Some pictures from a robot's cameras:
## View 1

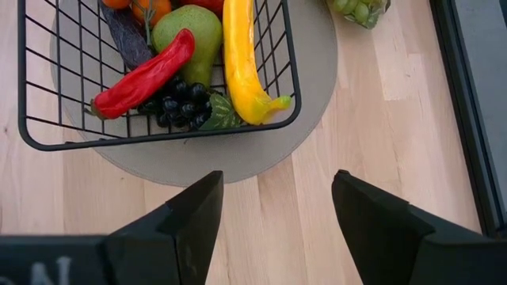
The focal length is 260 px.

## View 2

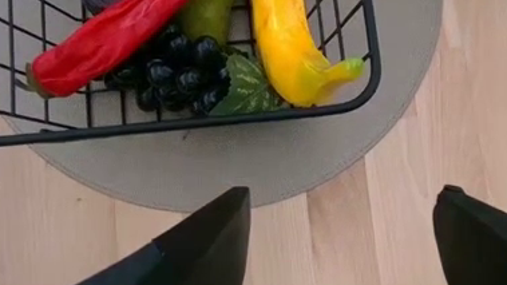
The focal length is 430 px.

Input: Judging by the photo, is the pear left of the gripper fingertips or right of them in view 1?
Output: left
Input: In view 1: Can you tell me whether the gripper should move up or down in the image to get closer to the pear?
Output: up
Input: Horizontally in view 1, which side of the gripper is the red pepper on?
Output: left
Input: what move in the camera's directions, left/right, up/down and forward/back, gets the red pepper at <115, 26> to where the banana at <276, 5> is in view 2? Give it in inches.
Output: right 3.8 inches; up 0.5 inches; forward 0.2 inches
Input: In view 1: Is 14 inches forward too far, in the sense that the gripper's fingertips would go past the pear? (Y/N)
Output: Y
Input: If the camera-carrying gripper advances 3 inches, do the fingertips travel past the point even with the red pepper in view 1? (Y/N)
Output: N
